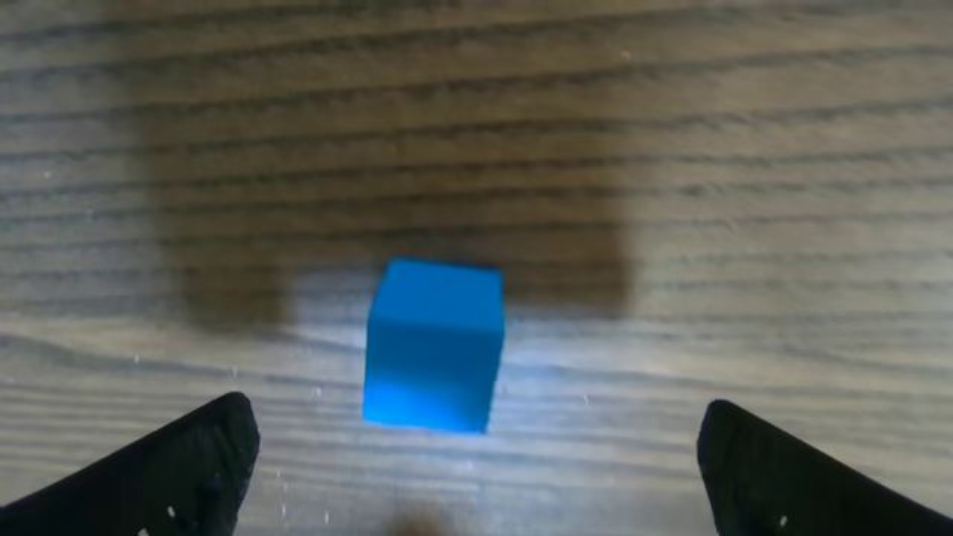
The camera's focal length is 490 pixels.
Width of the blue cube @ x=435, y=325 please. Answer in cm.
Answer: 2.5
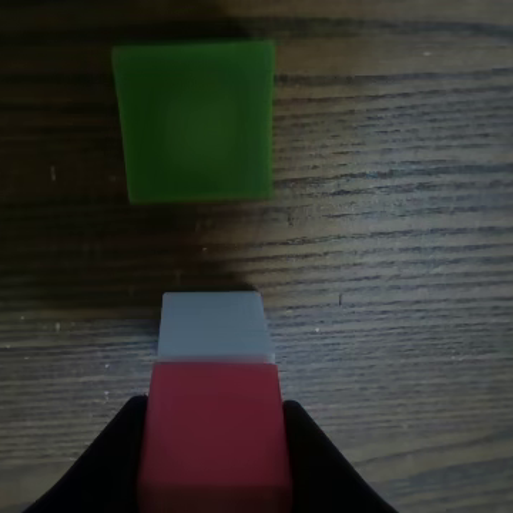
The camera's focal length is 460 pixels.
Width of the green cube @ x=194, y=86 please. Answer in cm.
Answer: 2.5
